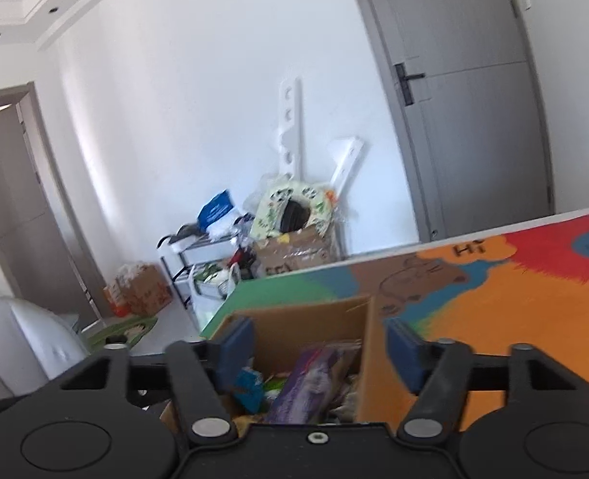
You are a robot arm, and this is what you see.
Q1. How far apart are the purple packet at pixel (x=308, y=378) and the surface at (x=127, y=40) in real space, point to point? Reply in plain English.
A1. The direct distance between the purple packet at pixel (x=308, y=378) and the surface at (x=127, y=40) works out to 2.46 m.

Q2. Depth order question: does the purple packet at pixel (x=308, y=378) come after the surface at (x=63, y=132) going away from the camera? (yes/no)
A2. No

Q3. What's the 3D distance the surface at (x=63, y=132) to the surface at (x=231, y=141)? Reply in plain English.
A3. The surface at (x=63, y=132) and the surface at (x=231, y=141) sit about 1.47 m from each other.

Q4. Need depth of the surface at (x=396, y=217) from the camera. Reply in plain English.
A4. The camera is separated from the surface at (x=396, y=217) by 1.99 m.

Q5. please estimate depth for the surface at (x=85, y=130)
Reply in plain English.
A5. The surface at (x=85, y=130) sits 2.30 m from the camera.

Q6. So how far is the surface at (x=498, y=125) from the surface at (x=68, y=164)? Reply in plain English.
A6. Measured point to point, the surface at (x=498, y=125) and the surface at (x=68, y=164) are 2.93 m apart.

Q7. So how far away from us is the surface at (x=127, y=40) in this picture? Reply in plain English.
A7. The distance between the camera and the surface at (x=127, y=40) comes out to 1.95 m.

